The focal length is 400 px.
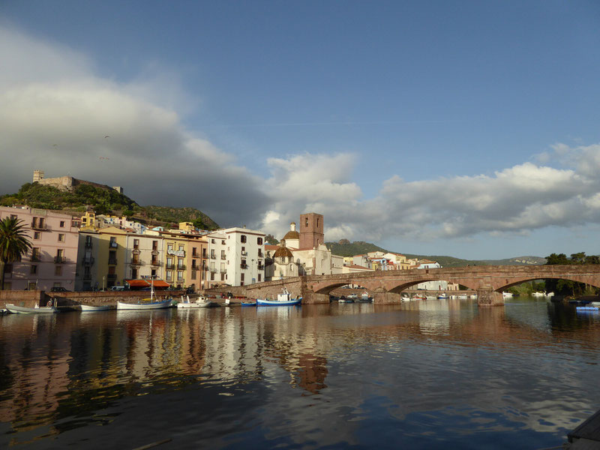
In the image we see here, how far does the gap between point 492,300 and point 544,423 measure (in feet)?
199

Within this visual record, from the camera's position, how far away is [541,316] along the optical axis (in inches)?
2016

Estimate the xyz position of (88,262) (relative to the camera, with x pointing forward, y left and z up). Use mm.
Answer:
(70312, 36962, -6477)

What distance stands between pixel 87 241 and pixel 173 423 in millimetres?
68701

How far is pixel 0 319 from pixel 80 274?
86.7 ft

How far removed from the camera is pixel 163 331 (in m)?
33.4

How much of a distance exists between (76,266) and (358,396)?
226 feet

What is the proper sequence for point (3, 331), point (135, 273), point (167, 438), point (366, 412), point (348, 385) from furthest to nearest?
point (135, 273) → point (3, 331) → point (348, 385) → point (366, 412) → point (167, 438)

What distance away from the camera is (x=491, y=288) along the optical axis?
64.1 metres

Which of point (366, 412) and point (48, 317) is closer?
point (366, 412)

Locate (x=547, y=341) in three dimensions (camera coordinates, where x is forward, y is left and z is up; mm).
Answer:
(27828, -17114, -8052)

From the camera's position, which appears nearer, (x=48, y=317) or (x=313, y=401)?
(x=313, y=401)

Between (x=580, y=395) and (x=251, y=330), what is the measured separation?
25.3 m

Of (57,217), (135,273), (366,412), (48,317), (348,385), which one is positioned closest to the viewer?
(366,412)

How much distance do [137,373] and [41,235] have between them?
185ft

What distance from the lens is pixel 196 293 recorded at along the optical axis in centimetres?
7925

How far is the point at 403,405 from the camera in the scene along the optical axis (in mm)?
13016

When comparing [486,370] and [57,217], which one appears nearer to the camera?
[486,370]

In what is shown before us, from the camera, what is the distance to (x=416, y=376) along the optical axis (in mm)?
16984

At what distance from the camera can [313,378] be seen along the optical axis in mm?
16531

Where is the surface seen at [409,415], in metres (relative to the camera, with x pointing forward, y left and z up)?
(12.07, -3.29, -5.69)

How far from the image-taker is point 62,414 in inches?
473

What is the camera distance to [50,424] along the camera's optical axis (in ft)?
36.6
